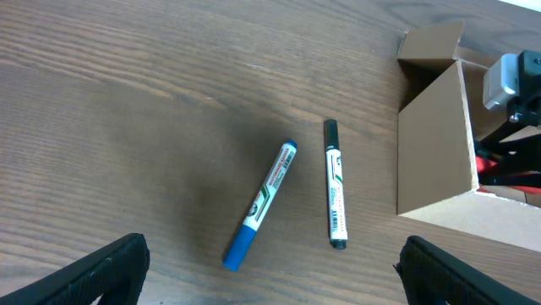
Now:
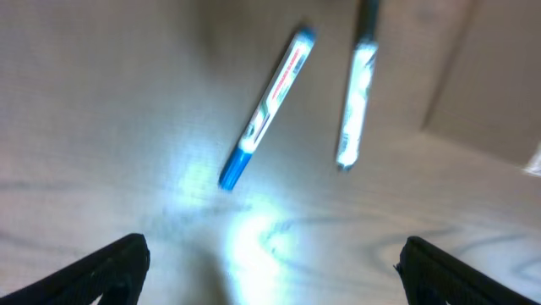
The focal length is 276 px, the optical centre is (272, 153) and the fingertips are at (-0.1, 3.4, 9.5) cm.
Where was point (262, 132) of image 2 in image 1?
[264, 211]
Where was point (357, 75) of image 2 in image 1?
[332, 164]
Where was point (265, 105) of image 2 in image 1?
[265, 187]
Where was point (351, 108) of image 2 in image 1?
[334, 190]
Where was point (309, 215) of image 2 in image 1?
[310, 299]
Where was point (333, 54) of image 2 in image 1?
[311, 161]
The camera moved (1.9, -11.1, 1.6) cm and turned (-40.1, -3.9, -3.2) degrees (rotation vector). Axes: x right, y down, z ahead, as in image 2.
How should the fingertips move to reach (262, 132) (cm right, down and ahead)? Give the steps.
In image 1: (264, 211)
Lens distortion: small
Corrected for the turn = (264, 211) rotated by (40.1, 3.9, 3.2) degrees = (286, 5)
Parallax in y = 5 - 132 = -127 px
Pixels from centre = 5 - 153 = -148 px
Depth = (focal length × move down - pixels from centre × move ahead) / parallax = (276 × (-11.1) - (-148) × 1.6) / (-127) = (-3063.6 - (-236.8)) / (-127) = -2826.8 / (-127) = 22.3 cm
Right of the camera = (x - centre x) × depth / focal length = (262 - 272) × 22.3 / 276 = -0.8 cm
Down from the camera = (y - centre y) × depth / focal length = (132 - 153) × 22.3 / 276 = -1.7 cm
Offset = (right, down, depth) - fingertips = (-0.8, -1.7, 22.3) - (-0.1, 3.4, 9.5) = (-0.7, -5.1, 12.8) cm
Would closing now pinch that exact spot? no
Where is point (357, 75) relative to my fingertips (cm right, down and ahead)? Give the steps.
In image 1: (332, 164)
Lens distortion: small
Corrected for the turn = (332, 164) rotated by (40.1, 3.9, 3.2) degrees = (377, -58)
Parallax in y = -58 - 75 = -133 px
Pixels from centre = -58 - 153 = -211 px
Depth = (focal length × move down - pixels from centre × move ahead) / parallax = (276 × (-11.1) - (-211) × 1.6) / (-133) = (-3063.6 - (-337.6)) / (-133) = -2726 / (-133) = 20.5 cm
Right of the camera = (x - centre x) × depth / focal length = (357 - 272) × 20.5 / 276 = 6.3 cm
Down from the camera = (y - centre y) × depth / focal length = (75 - 153) × 20.5 / 276 = -5.8 cm
Offset = (right, down, depth) - fingertips = (6.3, -5.8, 20.5) - (-0.1, 3.4, 9.5) = (6.4, -9.2, 11.0) cm
Would closing now pinch that exact spot? no
